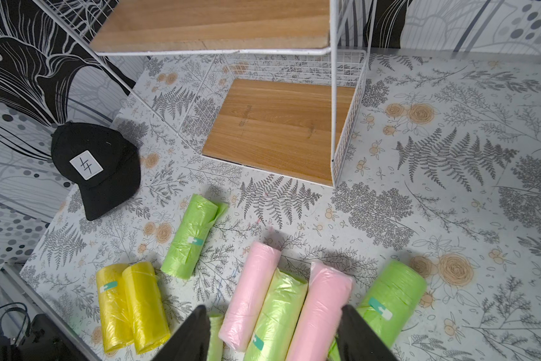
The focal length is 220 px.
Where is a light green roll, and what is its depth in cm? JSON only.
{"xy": [391, 299], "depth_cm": 26.5}
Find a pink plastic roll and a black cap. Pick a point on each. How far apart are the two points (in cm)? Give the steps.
Pink plastic roll: pixel (262, 259), depth: about 32.8 cm
Black cap: pixel (95, 157), depth: about 48.6 cm
Gap in the image plane: about 42.0 cm
Depth gap = 48.6 - 32.8 = 15.8 cm
Distance = sqrt(gap in the image plane^2 + depth gap^2) = sqrt(42.0^2 + 15.8^2) = 44.9 cm
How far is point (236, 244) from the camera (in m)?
0.394
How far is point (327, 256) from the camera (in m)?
0.343
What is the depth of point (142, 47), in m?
0.227
